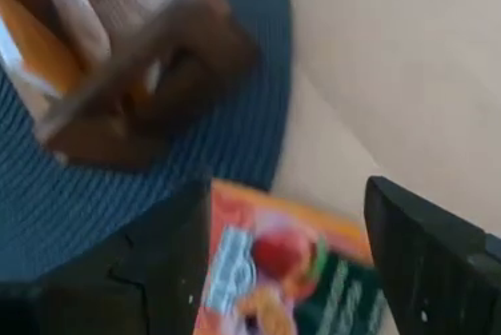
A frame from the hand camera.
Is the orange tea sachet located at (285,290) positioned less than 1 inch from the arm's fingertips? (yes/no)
no

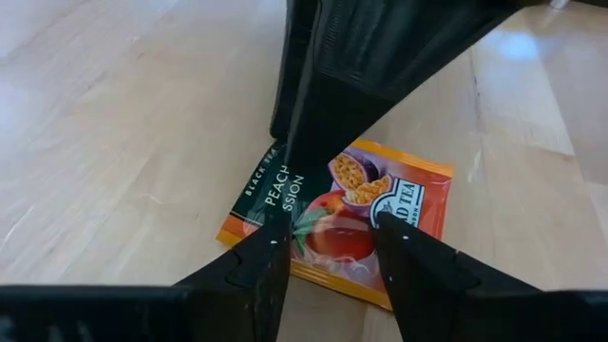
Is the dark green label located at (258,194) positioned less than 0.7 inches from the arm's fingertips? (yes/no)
no

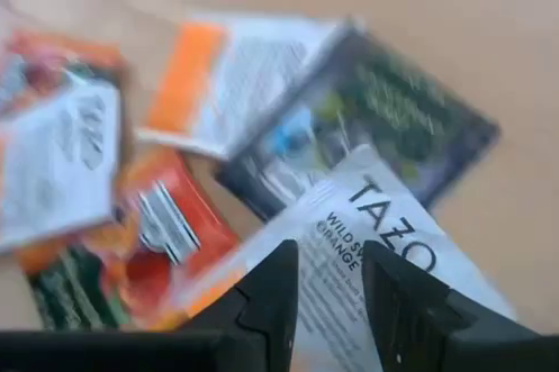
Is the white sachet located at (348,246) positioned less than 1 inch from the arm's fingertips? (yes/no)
yes

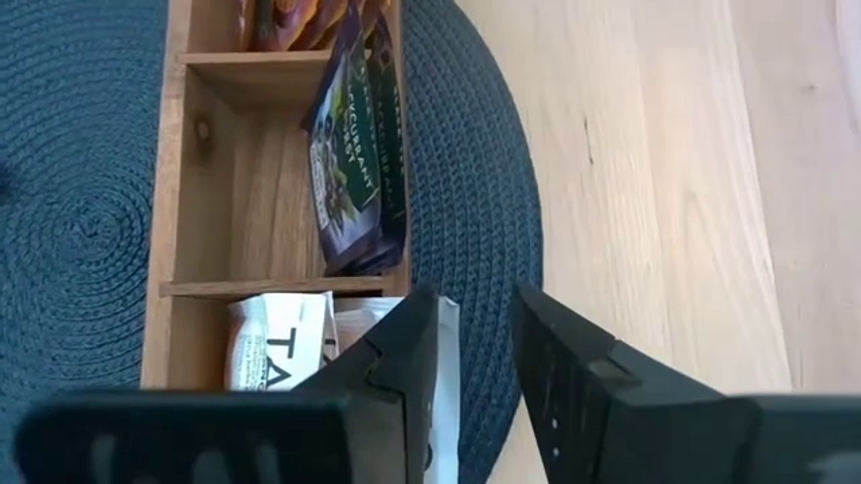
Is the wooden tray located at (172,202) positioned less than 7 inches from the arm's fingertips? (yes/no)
yes

